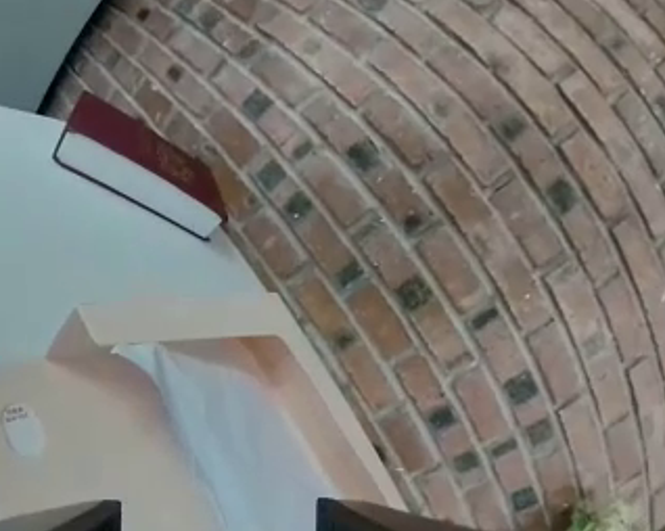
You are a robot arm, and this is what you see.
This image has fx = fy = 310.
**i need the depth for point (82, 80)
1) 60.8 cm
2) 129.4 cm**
1)

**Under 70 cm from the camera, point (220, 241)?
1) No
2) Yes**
2)

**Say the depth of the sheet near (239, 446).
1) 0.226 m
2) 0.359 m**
1)

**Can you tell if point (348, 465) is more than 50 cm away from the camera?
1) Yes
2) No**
2)

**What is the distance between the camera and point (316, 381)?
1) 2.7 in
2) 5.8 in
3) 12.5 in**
3)

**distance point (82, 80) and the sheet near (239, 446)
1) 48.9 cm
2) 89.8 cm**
2)

